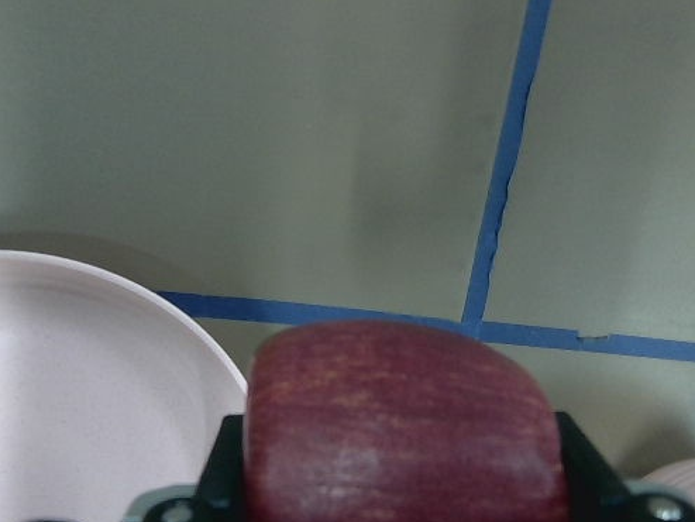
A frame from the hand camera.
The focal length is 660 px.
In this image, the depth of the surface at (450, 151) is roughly 0.28 m.
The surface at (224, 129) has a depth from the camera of 0.26 m.
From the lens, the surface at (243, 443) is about 0.13 m away.
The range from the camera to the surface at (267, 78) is 0.26 m.
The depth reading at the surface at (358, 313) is 0.29 m.
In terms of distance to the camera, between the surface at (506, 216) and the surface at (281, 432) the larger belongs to the surface at (506, 216).
